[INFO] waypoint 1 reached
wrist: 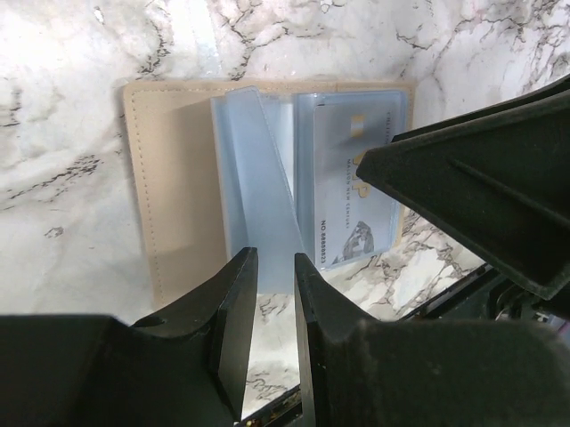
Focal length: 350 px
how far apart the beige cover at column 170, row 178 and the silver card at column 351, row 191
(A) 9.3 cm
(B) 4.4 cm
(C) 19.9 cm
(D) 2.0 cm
A
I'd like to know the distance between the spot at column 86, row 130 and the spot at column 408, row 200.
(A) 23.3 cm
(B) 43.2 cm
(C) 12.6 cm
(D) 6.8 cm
C
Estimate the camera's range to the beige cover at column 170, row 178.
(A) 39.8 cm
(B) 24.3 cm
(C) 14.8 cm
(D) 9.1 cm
C
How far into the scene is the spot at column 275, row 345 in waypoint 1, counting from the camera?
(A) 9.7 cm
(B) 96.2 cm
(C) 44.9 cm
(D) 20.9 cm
D
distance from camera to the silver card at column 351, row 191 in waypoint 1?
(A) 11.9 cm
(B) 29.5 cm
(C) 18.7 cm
C
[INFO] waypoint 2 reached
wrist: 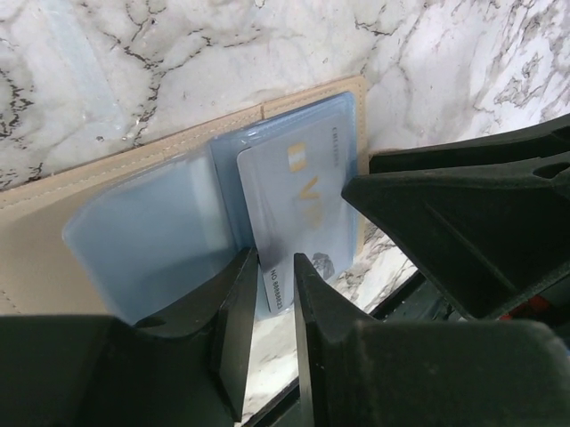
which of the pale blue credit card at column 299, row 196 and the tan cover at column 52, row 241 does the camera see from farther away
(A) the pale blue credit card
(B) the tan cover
A
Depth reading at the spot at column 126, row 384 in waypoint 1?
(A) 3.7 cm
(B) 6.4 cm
A
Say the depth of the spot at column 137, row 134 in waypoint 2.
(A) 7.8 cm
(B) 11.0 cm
B
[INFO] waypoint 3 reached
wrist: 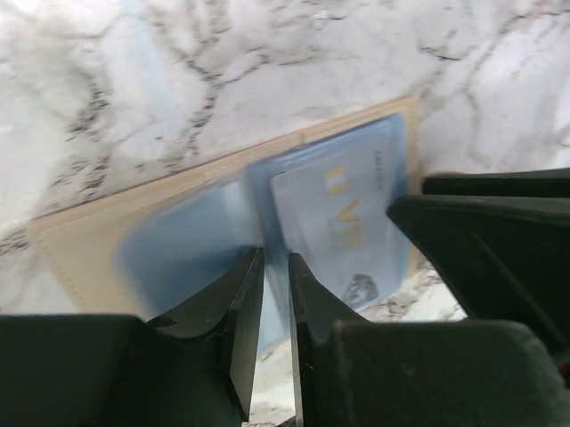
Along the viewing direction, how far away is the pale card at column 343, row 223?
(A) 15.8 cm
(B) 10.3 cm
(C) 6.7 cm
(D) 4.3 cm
A
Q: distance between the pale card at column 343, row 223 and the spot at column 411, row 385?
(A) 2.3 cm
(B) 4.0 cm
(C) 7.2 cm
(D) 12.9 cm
D
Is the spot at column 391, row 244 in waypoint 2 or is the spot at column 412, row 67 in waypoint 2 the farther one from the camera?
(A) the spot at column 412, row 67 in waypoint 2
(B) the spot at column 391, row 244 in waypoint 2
B
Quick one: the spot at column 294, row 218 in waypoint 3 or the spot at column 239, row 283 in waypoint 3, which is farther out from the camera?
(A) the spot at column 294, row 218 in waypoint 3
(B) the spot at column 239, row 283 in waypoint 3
A
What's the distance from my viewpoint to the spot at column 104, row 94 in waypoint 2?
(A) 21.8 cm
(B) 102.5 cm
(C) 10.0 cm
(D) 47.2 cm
C
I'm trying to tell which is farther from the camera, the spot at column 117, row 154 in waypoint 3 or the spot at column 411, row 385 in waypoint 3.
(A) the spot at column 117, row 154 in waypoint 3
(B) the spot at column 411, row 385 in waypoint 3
A
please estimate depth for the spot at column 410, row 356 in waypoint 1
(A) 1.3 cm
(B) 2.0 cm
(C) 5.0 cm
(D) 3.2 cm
D
